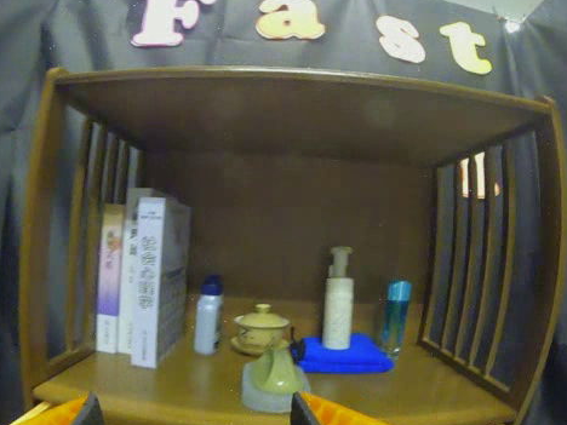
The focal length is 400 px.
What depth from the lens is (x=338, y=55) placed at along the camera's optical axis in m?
1.154

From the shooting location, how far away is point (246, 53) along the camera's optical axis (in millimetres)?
1137

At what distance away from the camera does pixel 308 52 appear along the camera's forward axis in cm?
115.0

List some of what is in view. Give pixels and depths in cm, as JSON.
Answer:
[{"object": "pump bottle", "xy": [338, 299], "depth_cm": 58.8}, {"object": "slim blue bottle", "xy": [395, 314], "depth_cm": 57.4}, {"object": "countertop", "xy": [161, 392], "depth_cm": 38.5}, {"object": "blue cap", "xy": [212, 287], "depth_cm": 54.7}, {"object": "lidded tea cup", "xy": [262, 328], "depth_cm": 54.3}, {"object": "blue cloth", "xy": [349, 356], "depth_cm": 52.4}]

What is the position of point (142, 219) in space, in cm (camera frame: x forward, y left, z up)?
(46.4, 17.2, -0.9)

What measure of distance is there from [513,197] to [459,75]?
0.949 meters

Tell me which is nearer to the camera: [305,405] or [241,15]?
[305,405]

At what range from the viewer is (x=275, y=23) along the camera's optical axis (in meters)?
1.167

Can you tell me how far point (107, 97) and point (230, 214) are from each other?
340mm

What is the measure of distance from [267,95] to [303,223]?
12.99 inches

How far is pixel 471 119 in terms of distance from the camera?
41.5 centimetres

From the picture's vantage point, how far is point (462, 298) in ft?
1.761

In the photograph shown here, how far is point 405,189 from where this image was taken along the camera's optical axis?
27.52 inches

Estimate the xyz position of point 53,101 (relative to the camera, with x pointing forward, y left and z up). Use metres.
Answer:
(0.345, 0.229, 0.138)

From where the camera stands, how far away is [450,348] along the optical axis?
54.9 cm

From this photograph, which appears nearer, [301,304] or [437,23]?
[301,304]

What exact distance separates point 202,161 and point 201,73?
0.349 meters

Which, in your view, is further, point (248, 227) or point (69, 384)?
point (248, 227)
